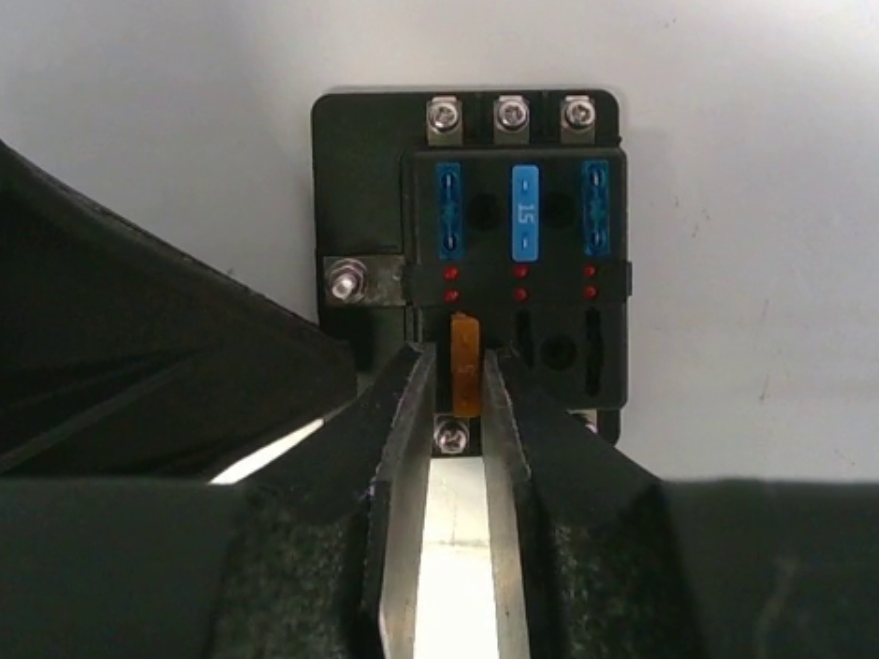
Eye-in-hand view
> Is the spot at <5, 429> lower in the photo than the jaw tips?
Yes.
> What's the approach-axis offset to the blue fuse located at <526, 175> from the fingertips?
Along the tool axis, the blue fuse located at <526, 175> sits beyond the tool tip by 33mm.
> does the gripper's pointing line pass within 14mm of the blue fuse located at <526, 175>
no
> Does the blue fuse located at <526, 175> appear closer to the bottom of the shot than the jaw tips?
No.
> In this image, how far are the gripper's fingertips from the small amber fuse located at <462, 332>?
Straight-line range from the fingertips to the small amber fuse located at <462, 332>: 7mm.
